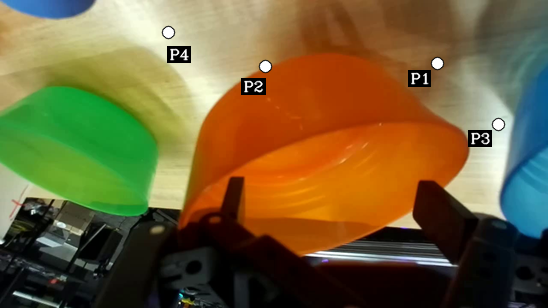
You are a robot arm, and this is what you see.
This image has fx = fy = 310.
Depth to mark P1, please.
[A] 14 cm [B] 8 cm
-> A
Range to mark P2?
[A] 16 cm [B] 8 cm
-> A
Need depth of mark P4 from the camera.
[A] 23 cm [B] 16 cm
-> B
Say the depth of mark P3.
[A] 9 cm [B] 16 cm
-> B
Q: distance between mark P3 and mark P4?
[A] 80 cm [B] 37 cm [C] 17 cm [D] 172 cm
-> C
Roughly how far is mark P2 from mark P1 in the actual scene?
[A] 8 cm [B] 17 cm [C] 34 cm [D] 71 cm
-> A
